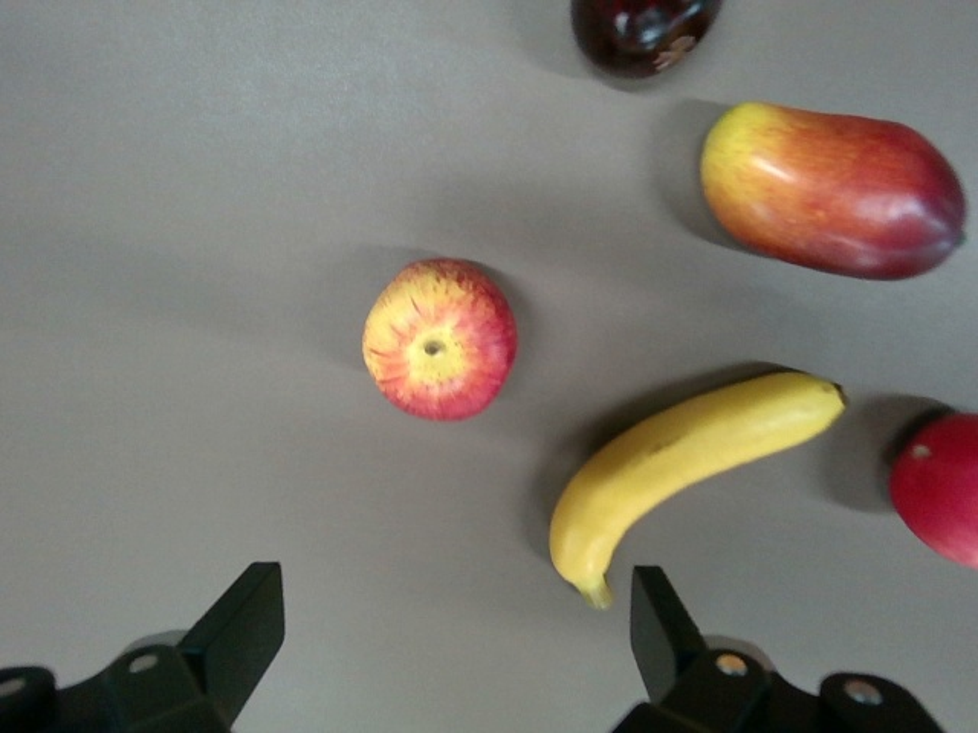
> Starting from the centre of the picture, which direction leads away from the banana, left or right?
left
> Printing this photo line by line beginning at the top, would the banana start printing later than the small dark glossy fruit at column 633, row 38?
yes
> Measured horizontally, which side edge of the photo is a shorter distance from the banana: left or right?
right
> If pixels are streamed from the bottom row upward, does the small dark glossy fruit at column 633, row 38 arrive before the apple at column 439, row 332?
no
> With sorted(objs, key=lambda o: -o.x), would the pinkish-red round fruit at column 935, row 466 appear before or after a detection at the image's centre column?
before
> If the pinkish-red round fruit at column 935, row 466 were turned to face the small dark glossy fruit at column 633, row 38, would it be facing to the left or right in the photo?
left
